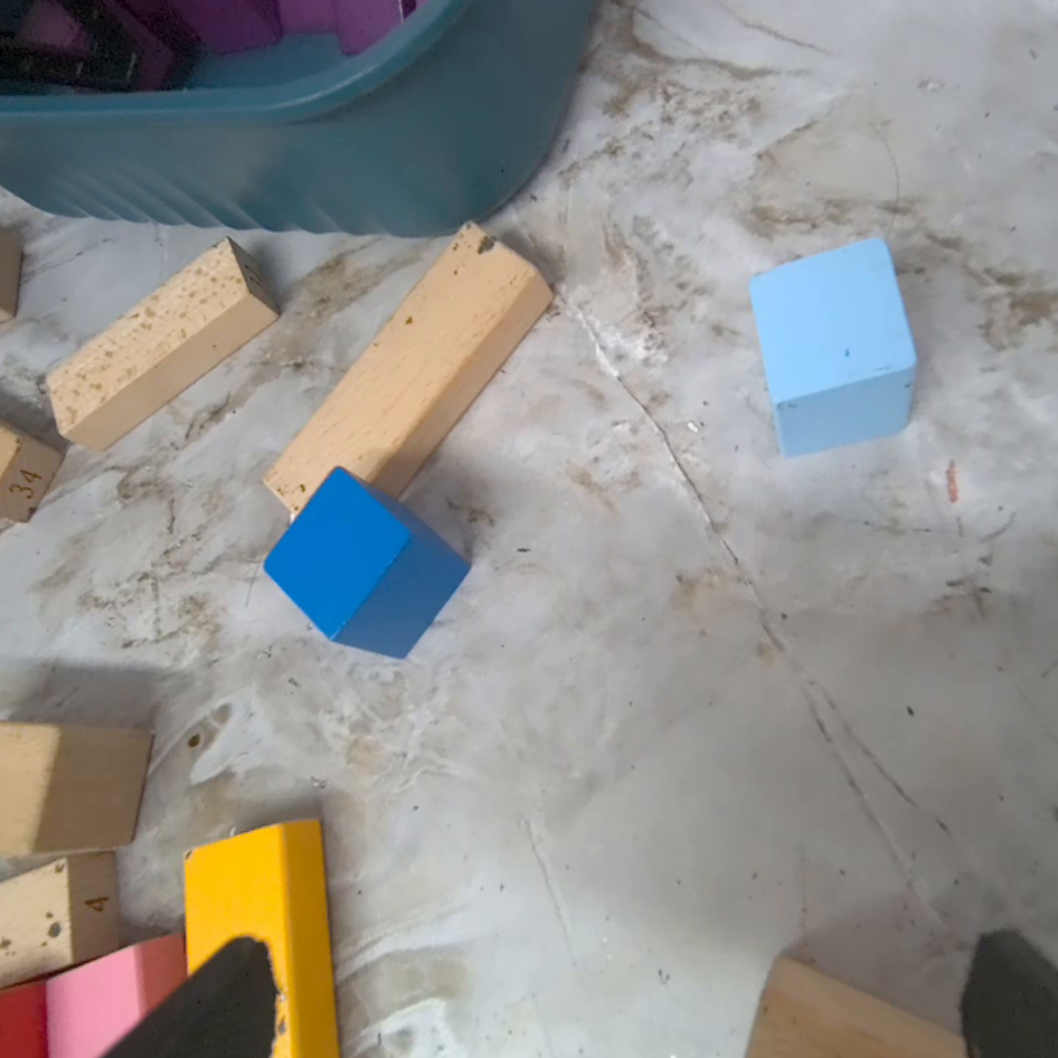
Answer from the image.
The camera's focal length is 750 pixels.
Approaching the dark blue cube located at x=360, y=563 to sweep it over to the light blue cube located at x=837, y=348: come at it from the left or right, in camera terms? Left.
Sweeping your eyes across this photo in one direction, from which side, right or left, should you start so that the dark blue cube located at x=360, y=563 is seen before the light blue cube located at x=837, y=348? Left.
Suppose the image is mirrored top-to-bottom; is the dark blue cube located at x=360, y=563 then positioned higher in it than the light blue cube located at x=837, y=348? Yes.
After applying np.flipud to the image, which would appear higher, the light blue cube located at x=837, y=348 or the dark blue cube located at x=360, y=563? The dark blue cube.
